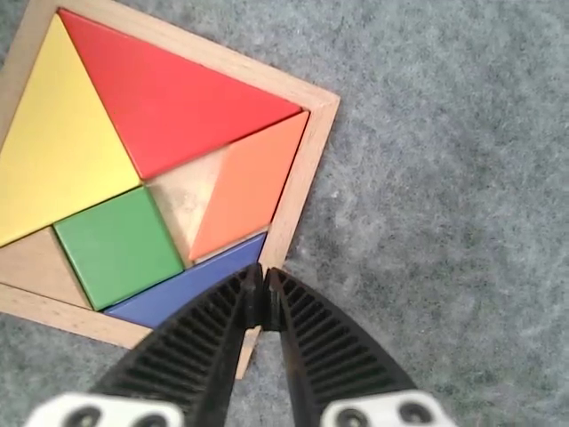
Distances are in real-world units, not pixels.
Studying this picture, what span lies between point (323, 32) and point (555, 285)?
15.7 centimetres

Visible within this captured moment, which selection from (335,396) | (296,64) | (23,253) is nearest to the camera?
(335,396)

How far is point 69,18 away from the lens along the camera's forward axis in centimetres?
14.7

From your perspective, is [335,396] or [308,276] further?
[308,276]

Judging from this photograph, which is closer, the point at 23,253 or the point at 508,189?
the point at 23,253

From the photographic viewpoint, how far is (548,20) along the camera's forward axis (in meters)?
0.19

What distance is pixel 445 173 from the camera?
0.592ft

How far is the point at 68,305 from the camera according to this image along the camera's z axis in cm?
14.8

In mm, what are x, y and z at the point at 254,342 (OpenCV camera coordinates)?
(-15, 52, 160)

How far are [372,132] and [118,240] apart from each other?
4.41 inches

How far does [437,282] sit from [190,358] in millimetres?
125

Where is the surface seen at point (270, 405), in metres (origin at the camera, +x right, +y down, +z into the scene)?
(-0.009, 0.080, 0.168)

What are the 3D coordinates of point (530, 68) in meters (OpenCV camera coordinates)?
(0.111, -0.068, 0.188)

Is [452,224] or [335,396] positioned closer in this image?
[335,396]

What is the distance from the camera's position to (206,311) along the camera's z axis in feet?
0.35

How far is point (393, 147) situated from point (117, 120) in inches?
4.44

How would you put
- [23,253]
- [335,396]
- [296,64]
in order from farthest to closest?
[296,64]
[23,253]
[335,396]

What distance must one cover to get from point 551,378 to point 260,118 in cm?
17.9

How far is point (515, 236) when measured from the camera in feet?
0.61

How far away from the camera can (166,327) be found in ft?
0.32

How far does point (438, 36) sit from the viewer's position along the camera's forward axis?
0.18 m

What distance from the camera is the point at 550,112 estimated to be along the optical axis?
0.622 feet

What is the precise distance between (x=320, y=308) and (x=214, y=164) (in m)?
0.08
